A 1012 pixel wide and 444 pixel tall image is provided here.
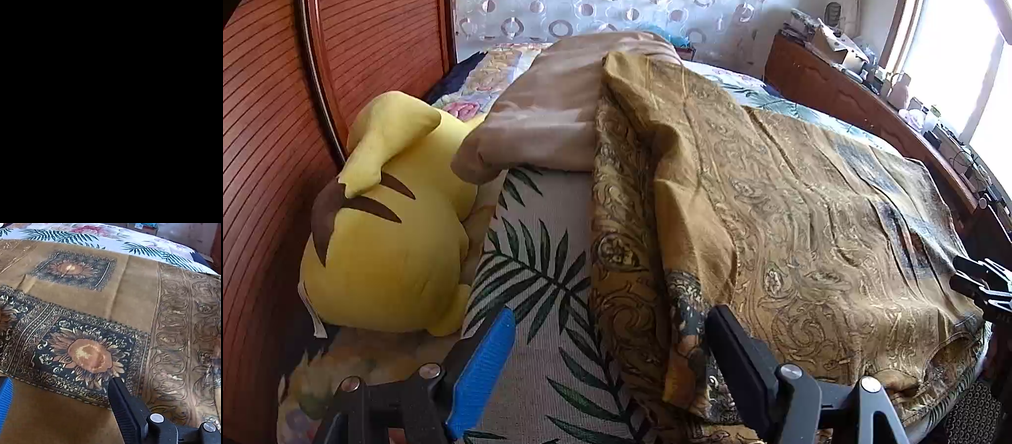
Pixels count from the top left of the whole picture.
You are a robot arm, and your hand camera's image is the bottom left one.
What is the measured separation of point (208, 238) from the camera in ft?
5.753

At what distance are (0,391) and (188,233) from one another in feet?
7.288

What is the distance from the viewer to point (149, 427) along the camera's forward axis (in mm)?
78

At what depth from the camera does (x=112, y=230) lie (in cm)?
123.6

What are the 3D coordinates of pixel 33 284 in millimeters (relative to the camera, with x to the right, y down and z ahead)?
(-88, -58, 205)

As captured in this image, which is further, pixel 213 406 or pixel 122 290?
pixel 122 290

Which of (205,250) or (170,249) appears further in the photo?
(205,250)

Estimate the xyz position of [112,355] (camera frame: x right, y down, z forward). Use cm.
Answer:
(0.2, 1.8, 15.2)

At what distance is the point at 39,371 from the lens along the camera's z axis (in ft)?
0.424

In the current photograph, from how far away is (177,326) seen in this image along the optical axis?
0.627ft

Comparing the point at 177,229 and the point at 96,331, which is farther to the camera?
the point at 177,229

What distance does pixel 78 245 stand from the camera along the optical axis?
305 mm

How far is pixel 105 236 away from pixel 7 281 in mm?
1078

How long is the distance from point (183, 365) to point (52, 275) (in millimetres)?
183

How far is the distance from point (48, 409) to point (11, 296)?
0.421 feet

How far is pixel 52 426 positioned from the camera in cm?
10.6

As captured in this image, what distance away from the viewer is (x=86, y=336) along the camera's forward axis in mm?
160

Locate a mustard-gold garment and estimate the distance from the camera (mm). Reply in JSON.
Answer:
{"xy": [61, 319], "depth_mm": 169}
